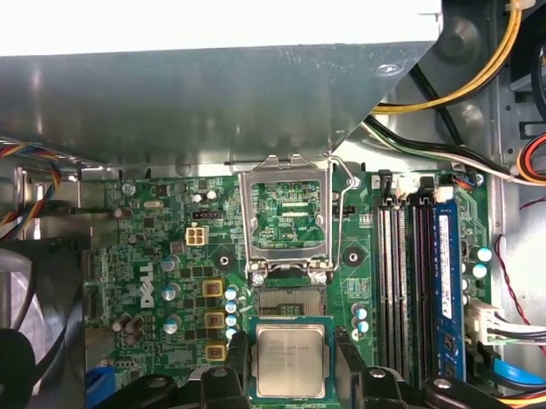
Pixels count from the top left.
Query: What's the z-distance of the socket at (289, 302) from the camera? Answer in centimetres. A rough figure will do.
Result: About 20 cm from the camera.
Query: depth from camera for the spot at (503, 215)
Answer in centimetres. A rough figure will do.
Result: 21 cm or so.
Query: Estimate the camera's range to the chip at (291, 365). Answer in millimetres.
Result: It's about 150 mm away.
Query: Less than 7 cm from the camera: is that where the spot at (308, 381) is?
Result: No
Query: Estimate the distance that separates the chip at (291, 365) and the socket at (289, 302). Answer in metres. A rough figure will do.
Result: About 0.05 m.
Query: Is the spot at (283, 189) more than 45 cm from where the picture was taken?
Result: No
